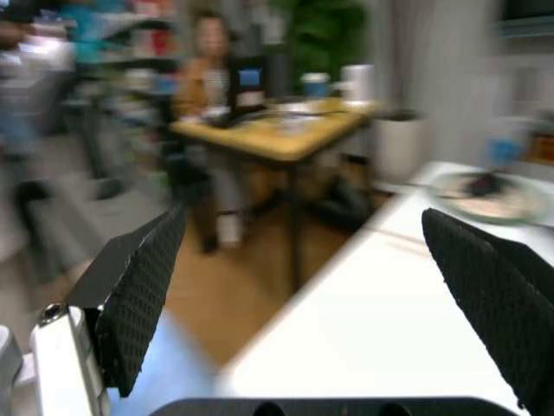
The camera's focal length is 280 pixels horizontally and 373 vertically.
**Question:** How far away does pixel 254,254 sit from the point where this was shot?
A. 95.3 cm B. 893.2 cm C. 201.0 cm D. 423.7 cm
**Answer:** C

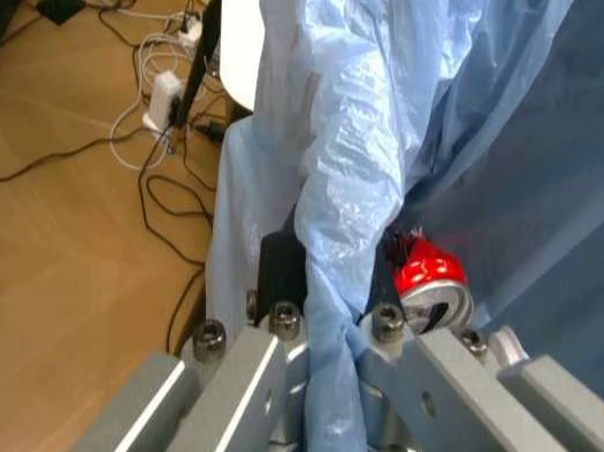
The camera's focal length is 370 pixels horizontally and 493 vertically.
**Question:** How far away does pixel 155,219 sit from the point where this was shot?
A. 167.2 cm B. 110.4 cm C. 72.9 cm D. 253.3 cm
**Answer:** B

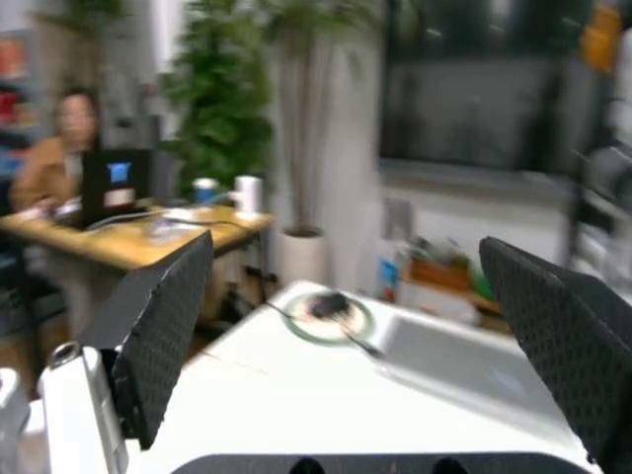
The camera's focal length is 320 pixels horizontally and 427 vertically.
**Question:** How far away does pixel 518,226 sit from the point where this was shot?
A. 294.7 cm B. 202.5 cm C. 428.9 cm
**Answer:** B

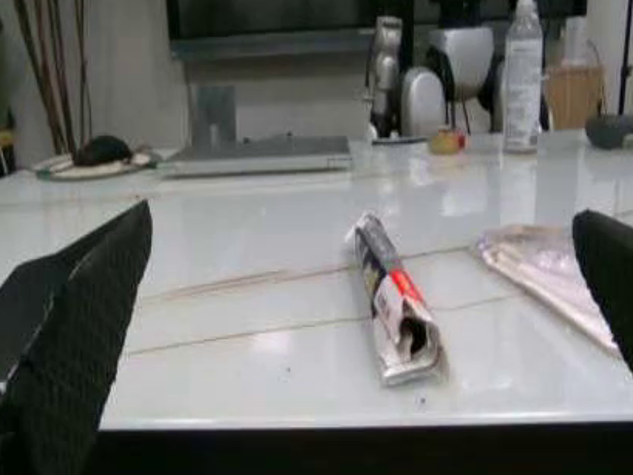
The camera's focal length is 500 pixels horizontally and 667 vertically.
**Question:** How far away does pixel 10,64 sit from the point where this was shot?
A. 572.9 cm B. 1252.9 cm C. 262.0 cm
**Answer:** C

